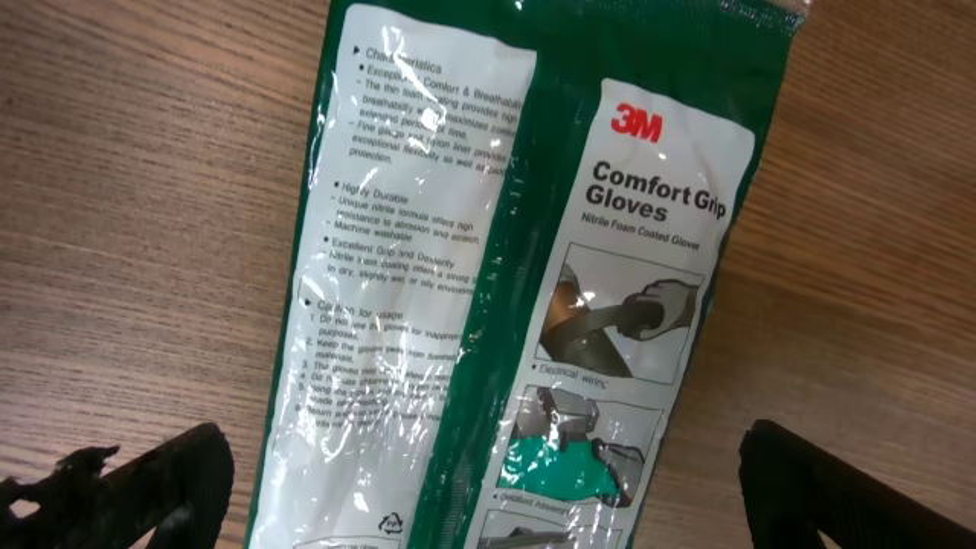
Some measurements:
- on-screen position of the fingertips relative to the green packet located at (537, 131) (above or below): below
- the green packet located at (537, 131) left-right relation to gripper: right
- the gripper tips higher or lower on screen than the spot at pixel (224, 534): higher
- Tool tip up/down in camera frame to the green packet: up
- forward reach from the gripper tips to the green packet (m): 0.07
